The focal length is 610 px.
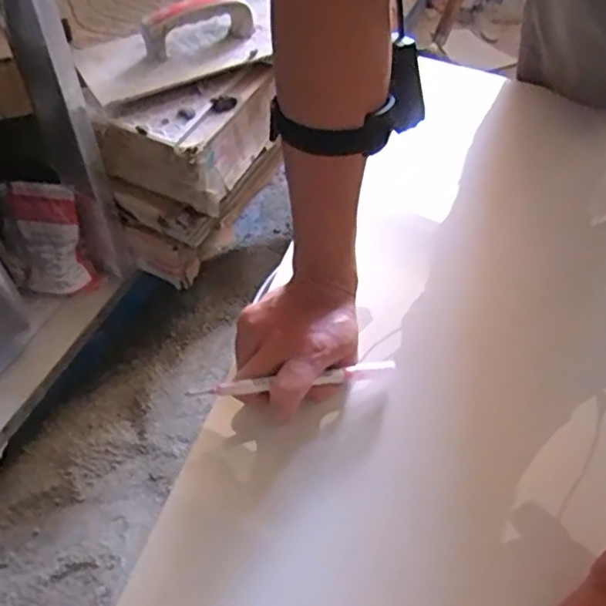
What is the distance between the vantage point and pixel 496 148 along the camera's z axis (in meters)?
0.83

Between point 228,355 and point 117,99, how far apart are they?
0.42 meters

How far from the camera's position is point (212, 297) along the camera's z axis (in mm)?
1113

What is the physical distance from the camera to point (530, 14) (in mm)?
736

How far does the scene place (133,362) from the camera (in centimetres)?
104.4

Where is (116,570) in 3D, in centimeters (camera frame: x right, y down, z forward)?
(-24.1, 34.7, 78.9)

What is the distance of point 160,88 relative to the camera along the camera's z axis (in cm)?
83.5

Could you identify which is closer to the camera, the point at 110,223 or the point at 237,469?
the point at 237,469

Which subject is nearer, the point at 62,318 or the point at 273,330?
the point at 273,330

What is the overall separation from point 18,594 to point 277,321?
1.931 feet

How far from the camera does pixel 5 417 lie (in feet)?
2.78

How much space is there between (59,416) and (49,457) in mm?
91

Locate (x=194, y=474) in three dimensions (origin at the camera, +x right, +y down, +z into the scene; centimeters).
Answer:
(-8.1, 12.8, 45.7)

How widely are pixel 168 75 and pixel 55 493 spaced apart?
23.86 inches

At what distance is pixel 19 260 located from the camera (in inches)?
37.67

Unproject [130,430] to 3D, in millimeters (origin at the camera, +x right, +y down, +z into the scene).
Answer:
(-258, 191, 914)

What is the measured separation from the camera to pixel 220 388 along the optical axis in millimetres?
446

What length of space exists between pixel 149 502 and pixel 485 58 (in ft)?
5.79

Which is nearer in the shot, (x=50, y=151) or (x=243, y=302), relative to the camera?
(x=50, y=151)

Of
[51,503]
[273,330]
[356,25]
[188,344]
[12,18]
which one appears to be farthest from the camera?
[188,344]

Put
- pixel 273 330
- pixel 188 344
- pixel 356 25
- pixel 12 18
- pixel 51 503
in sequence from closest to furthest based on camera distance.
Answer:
pixel 356 25, pixel 273 330, pixel 12 18, pixel 51 503, pixel 188 344

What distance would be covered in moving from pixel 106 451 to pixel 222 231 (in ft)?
1.21

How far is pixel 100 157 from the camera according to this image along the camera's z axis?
832mm
